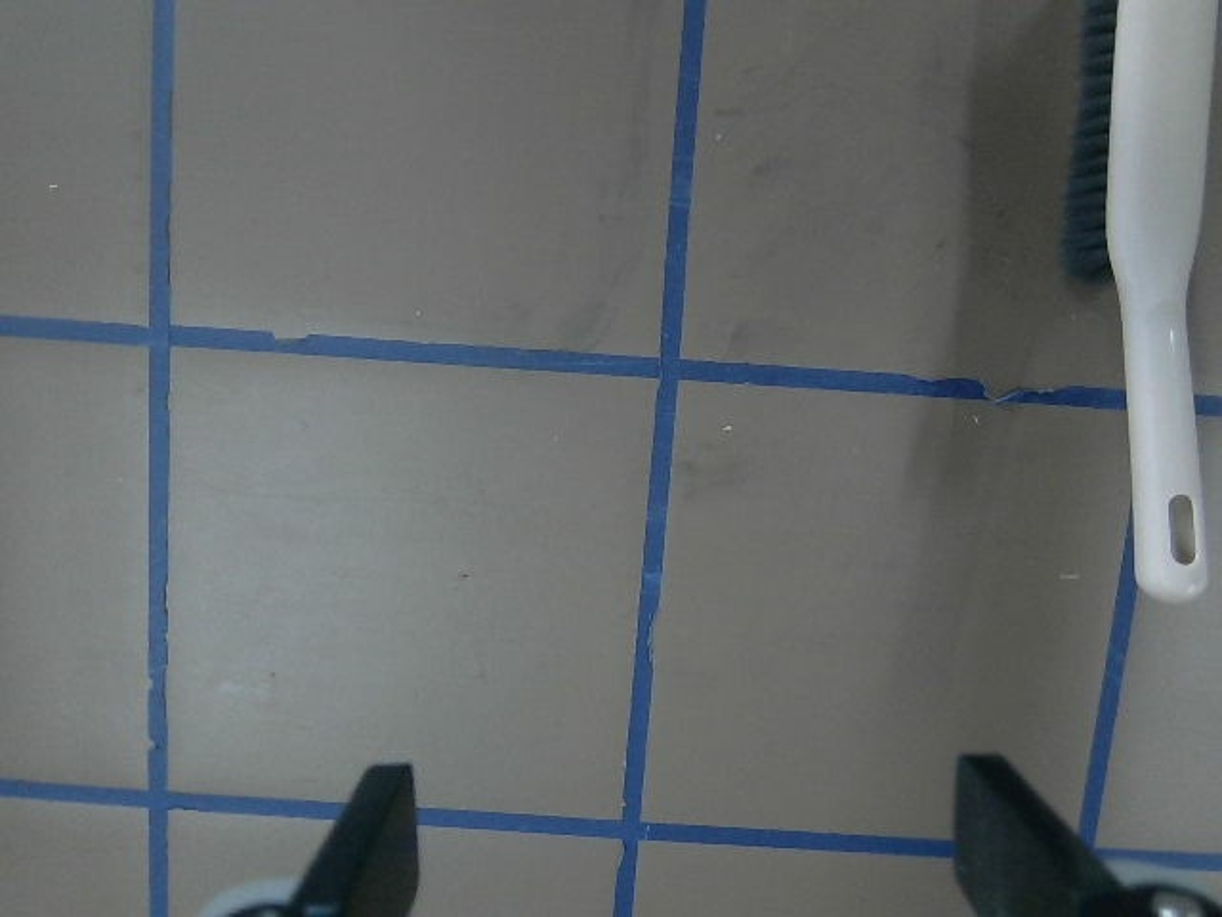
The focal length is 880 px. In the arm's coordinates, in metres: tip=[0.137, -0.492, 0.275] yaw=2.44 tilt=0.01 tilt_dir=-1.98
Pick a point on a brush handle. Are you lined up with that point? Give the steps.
Brush handle: at (1165, 37)
Where the gripper would land: (643, 531)
Gap right in the picture ≈ 0.213 m
Gap up in the picture ≈ 0.208 m
Picture right, in the arm's axes = (cos(yaw), sin(yaw)) = (cos(2.44), sin(2.44)) = (-0.764, 0.645)
Picture up, in the arm's axes = (-sin(yaw), cos(yaw)) = (-0.645, -0.764)
Move = gap right × picture right + gap up × picture up = 0.213 × (-0.764, 0.645) + 0.208 × (-0.645, -0.764) = (-0.297, -0.022) m
Goal = tip + move = (0.137, -0.492) + (-0.297, -0.022) = (-0.160, -0.514) m
Length of the move = √((-0.297)² + (-0.022)²) = 0.298 m
Lined up (within 0.02 m)? 0.298 ≥ 0.02, so no
